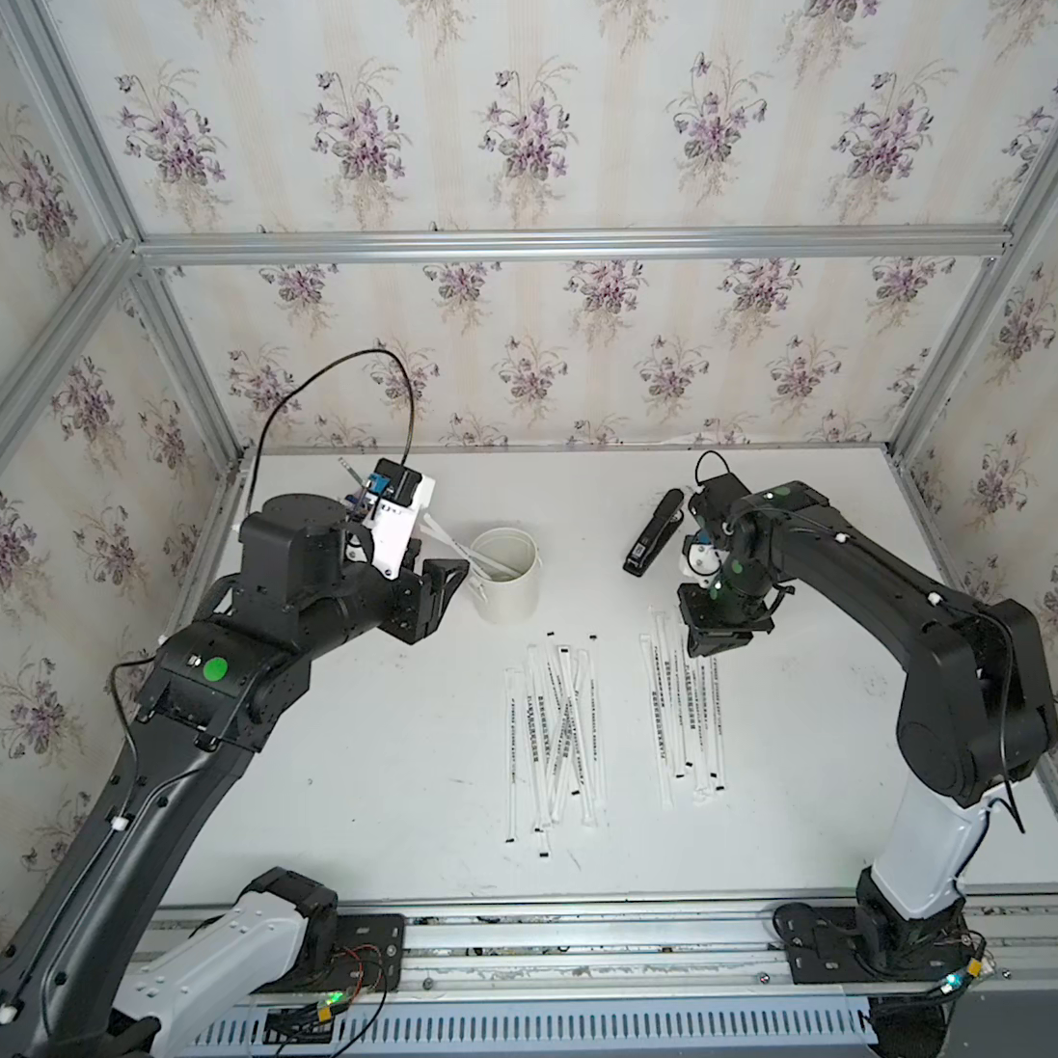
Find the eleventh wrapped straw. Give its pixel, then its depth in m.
(593, 670), 0.957 m
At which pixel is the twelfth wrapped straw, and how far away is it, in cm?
(529, 648), 98.6 cm
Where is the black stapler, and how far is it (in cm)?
(662, 527), 108.7 cm
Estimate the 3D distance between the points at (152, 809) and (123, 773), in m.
0.03
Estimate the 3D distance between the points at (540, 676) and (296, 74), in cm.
80.1
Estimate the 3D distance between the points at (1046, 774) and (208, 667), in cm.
102.3
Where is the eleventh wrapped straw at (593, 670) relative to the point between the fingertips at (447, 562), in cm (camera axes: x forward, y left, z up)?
27.6, -16.0, -16.5
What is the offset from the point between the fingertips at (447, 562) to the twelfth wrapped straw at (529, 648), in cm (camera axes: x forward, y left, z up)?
30.5, -7.3, -14.1
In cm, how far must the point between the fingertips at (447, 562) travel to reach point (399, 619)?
10.1
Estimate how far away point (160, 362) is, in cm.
107.0
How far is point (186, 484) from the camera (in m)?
1.14
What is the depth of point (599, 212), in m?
0.97
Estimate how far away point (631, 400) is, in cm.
120.8
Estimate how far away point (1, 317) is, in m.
0.76
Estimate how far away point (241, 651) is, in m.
0.45
